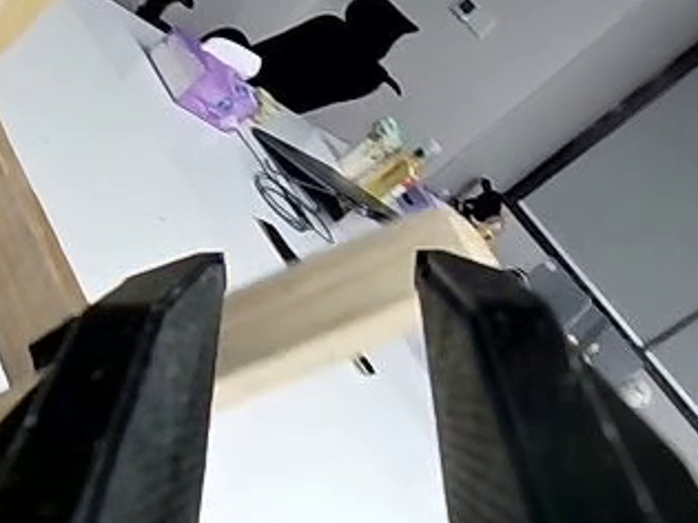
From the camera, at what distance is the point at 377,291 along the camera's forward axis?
11.4 centimetres

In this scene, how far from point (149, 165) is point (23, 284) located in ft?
1.327

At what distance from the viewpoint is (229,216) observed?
0.604 meters

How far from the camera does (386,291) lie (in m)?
0.113

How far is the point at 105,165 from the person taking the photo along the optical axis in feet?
1.572

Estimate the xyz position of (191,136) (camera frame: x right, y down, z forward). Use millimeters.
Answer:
(-159, -127, 671)

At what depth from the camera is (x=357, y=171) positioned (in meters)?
1.114

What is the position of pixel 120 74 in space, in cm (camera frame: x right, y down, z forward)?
(-21.6, -17.8, 62.9)

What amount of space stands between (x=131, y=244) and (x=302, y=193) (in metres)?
0.394

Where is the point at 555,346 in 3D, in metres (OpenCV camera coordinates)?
(0.021, 0.009, 0.068)

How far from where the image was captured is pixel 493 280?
81 mm

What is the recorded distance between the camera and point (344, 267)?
0.117 m

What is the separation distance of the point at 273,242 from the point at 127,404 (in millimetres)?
591

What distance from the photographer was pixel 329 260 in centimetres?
12.0

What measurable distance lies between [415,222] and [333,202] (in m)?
0.770

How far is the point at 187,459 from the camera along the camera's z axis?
81 millimetres
